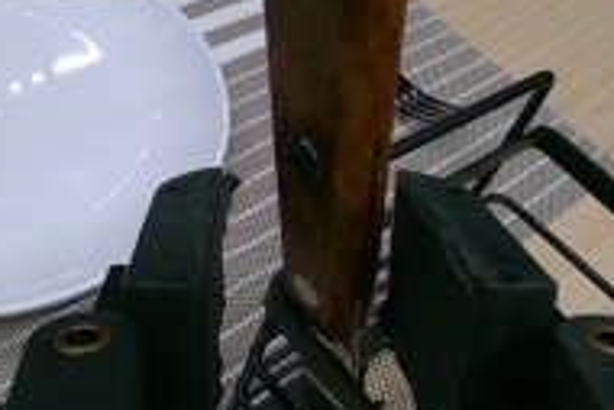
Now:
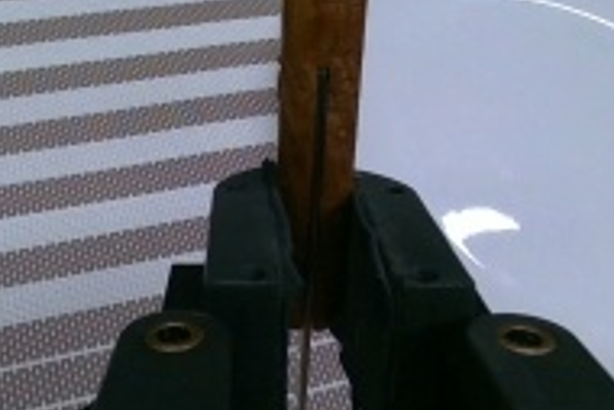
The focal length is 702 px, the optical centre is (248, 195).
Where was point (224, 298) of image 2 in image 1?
on the gripper
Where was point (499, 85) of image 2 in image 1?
out of view
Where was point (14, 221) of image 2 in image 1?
out of view
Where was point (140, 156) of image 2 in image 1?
out of view
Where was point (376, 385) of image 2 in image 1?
on the gripper
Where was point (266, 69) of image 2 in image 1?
out of view
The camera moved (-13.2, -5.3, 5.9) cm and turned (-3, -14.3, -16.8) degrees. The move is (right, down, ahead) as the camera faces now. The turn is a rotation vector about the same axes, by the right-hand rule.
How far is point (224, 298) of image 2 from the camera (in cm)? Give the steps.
Same point in image 1: it moves with the camera, so can't triangulate
Estimated depth ≈ 7.7 cm
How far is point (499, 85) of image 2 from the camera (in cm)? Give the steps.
Same point in image 1: out of view, so can't triangulate
Estimated depth ≈ 25.5 cm
